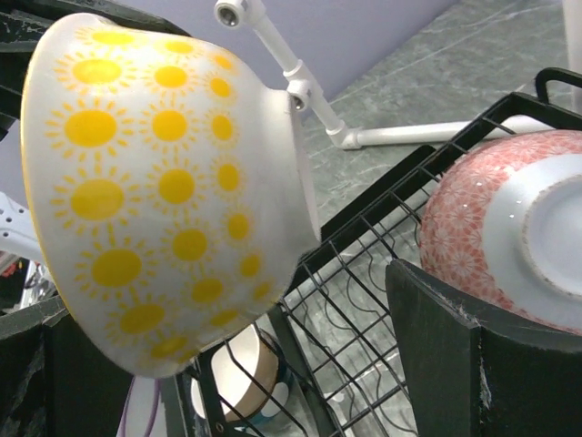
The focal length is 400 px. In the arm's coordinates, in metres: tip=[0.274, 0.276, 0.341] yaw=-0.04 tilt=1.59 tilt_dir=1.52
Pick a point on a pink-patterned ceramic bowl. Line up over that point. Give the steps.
Pink-patterned ceramic bowl: at (544, 232)
Where the gripper would land: below the picture
Offset right in the picture: about 0.093 m
Offset up in the picture: about 0.010 m
Picture right, in the arm's axes = (cos(yaw), sin(yaw)) = (cos(-0.04), sin(-0.04)) = (0.999, -0.040)
Picture up, in the arm's axes = (-sin(yaw), cos(yaw)) = (0.040, 0.999)
Move = offset right * picture right + offset up * picture up = 0.093 * (0.999, -0.040) + 0.010 * (0.040, 0.999) = (0.093, 0.006) m
New position = tip + move = (0.274, 0.276) + (0.093, 0.006) = (0.367, 0.282) m
Distance to move = sqrt(0.093^2 + 0.006^2) = 0.093 m
Already lined up (within 0.02 m)? 0.093 >= 0.02, so no
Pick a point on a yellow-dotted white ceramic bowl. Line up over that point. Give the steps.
Yellow-dotted white ceramic bowl: at (165, 168)
Where the gripper would land: below the picture
Offset right in the picture: about 0.016 m
Offset up in the picture: about -0.019 m (as if seen from straight overhead; perspective puts the point's pixel above the landing spot)
Picture right, in the arm's axes = (cos(yaw), sin(yaw)) = (cos(-0.04), sin(-0.04)) = (0.999, -0.040)
Picture up, in the arm's axes = (-sin(yaw), cos(yaw)) = (0.040, 0.999)
Move = offset right * picture right + offset up * picture up = 0.016 * (0.999, -0.040) + (-0.019) * (0.040, 0.999) = (0.015, -0.020) m
New position = tip + move = (0.274, 0.276) + (0.015, -0.020) = (0.289, 0.256) m
Distance to move = sqrt(0.015^2 + (-0.020)^2) = 0.025 m
Already lined up (within 0.02 m)? 0.025 >= 0.02, so no
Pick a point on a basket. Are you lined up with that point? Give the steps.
Basket: at (329, 322)
Where the gripper would land: below the picture
Offset right in the picture: about -0.132 m
Offset up in the picture: about 0.151 m
Picture right, in the arm's axes = (cos(yaw), sin(yaw)) = (cos(-0.04), sin(-0.04)) = (0.999, -0.040)
Picture up, in the arm's axes = (-sin(yaw), cos(yaw)) = (0.040, 0.999)
Move = offset right * picture right + offset up * picture up = -0.132 * (0.999, -0.040) + 0.151 * (0.040, 0.999) = (-0.126, 0.156) m
New position = tip + move = (0.274, 0.276) + (-0.126, 0.156) = (0.148, 0.432) m
Distance to move = sqrt((-0.126)^2 + 0.156^2) = 0.201 m
Lined up (within 0.02 m)? 0.201 >= 0.02, so no
